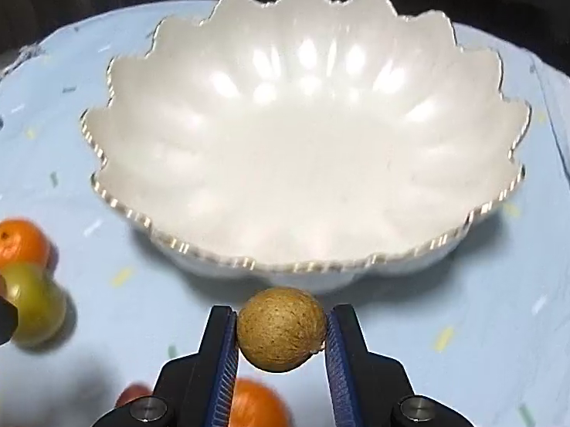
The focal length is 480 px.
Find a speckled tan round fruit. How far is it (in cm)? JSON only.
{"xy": [280, 327], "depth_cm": 11.0}
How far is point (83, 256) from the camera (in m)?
0.292
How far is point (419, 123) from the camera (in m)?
0.344
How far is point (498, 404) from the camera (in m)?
0.212
